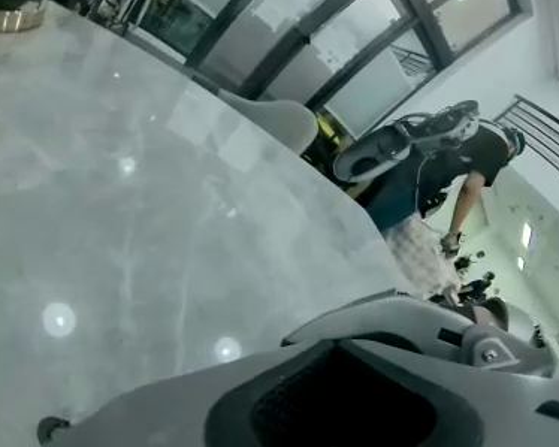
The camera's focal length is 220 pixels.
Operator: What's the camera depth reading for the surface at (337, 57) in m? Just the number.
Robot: 2.49
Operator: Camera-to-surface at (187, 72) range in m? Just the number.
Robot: 2.35
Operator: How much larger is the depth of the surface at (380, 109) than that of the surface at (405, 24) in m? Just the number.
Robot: 0.93
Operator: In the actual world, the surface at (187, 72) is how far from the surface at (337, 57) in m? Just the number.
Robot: 1.82
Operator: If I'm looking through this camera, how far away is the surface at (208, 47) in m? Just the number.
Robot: 2.33
